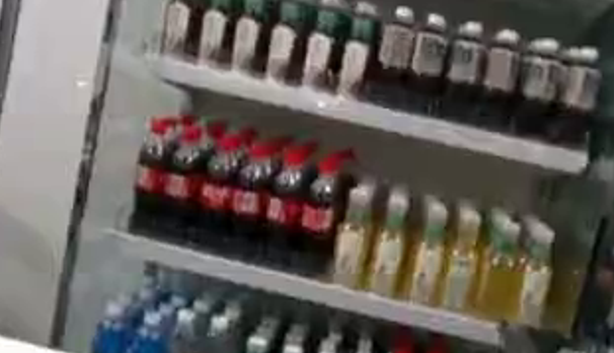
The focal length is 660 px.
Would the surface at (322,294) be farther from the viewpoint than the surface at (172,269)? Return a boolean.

false

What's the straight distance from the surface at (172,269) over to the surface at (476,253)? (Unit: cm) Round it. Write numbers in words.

seventy-one centimetres

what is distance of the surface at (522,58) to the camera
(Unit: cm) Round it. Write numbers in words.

one hundred twenty-four centimetres

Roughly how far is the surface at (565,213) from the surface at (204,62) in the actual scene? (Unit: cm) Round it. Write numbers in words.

seventy-nine centimetres

